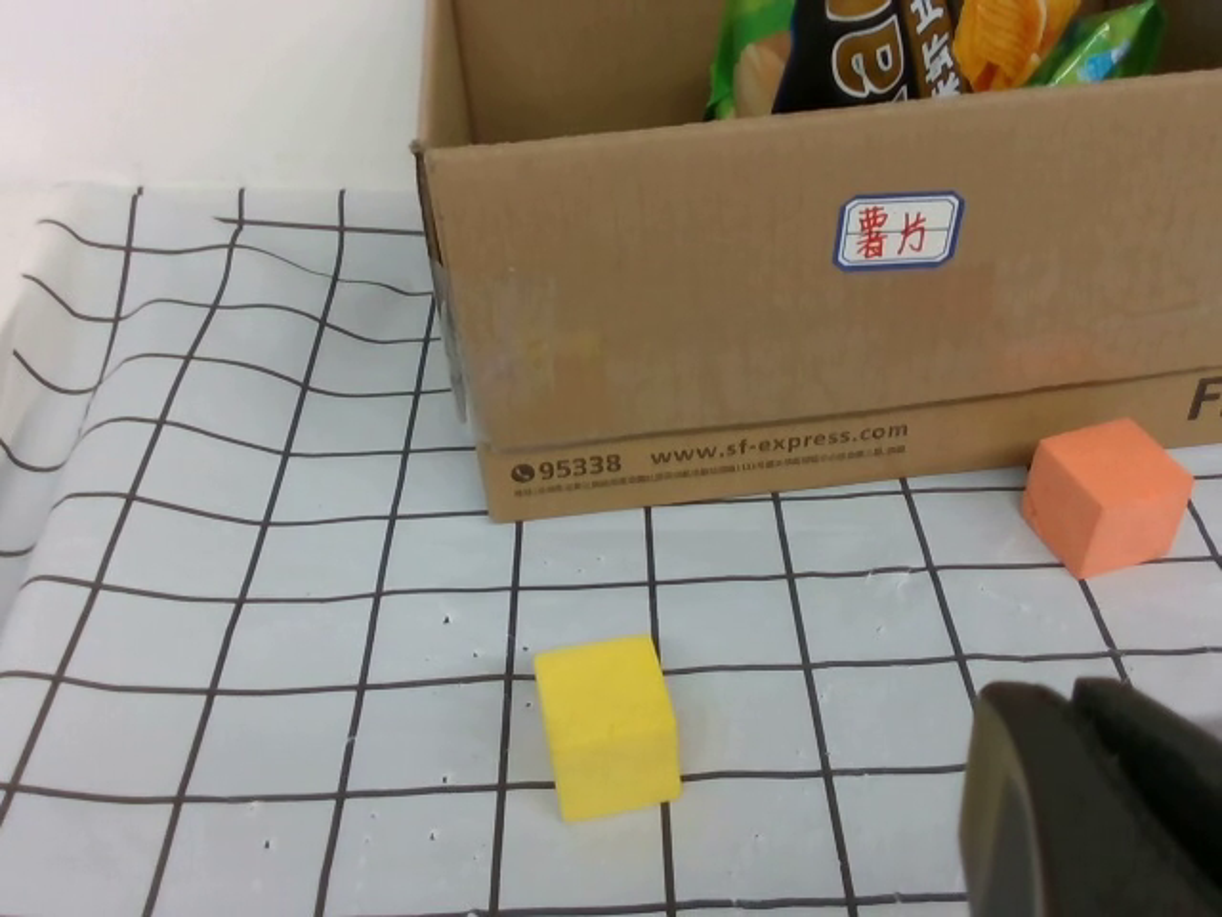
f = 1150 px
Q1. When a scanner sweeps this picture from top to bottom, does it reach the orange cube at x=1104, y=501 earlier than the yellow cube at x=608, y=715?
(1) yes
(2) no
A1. 1

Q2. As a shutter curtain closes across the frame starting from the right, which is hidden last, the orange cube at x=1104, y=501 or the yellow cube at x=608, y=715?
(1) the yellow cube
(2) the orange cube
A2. 1

